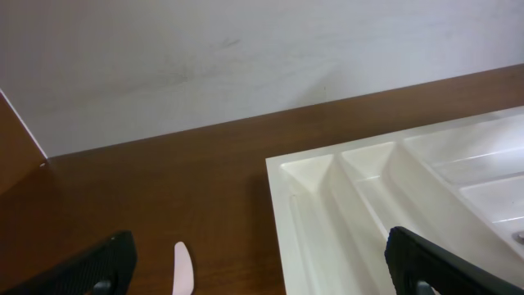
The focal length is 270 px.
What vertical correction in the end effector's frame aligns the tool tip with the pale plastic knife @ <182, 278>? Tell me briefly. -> Go 17.7 centimetres down.
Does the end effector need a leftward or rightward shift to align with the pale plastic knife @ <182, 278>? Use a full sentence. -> In this image, the pale plastic knife @ <182, 278> sits on the gripper's left.
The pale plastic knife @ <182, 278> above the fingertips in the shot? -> No.
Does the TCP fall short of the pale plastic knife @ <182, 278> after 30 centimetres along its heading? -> no
